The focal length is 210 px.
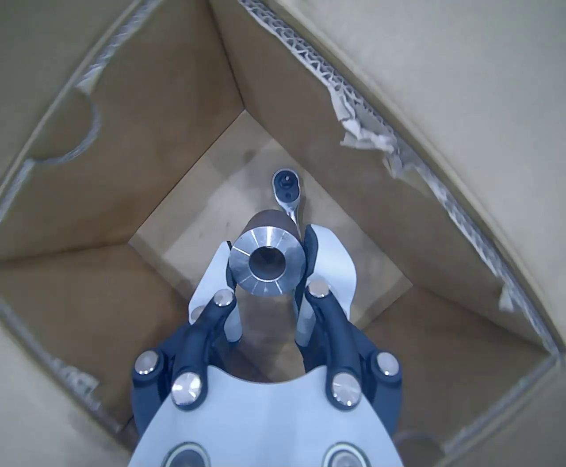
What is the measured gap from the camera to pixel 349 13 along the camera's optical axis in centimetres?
8.0

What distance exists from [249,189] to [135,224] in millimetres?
140

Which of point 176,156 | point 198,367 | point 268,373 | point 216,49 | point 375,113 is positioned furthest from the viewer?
point 268,373

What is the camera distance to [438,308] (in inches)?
7.80

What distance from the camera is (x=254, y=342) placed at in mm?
271

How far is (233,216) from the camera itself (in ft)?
0.838

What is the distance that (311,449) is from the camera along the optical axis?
0.157 ft

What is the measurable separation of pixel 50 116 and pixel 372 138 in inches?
6.31

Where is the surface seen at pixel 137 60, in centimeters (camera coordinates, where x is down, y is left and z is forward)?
(-9.1, 7.6, 10.7)

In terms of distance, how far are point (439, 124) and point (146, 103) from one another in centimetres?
16.6

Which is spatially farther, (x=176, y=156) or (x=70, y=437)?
(x=176, y=156)

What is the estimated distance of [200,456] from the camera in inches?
1.78

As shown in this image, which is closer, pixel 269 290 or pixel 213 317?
pixel 213 317

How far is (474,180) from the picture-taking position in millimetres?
89

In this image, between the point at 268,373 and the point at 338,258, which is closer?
the point at 338,258

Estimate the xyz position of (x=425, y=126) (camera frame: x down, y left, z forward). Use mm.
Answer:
(-44, -62, 86)

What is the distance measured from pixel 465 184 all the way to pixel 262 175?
0.635ft

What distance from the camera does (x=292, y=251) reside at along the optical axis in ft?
0.337

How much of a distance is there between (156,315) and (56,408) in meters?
0.112

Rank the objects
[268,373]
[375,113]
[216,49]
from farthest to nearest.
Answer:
[268,373], [216,49], [375,113]

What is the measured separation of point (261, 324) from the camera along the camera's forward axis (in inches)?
10.57

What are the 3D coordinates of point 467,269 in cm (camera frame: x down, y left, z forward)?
(2.4, -11.4, 12.3)
